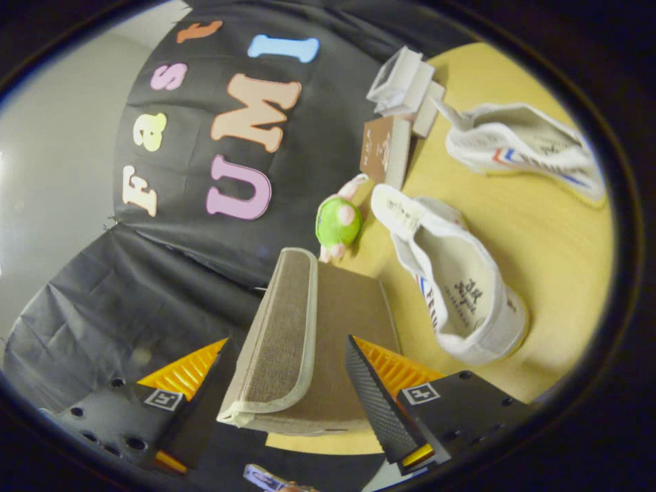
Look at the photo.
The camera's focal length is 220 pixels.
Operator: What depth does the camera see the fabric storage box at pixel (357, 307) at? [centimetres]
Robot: Around 26.2 centimetres.
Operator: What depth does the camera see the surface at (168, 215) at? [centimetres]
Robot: Around 98.8 centimetres.
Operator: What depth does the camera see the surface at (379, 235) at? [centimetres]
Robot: Around 48.1 centimetres.
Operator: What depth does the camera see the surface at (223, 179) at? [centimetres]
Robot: Around 88.9 centimetres.
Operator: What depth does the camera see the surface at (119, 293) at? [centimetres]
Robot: Around 65.9 centimetres.
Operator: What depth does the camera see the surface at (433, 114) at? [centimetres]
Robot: Around 33.8 centimetres.
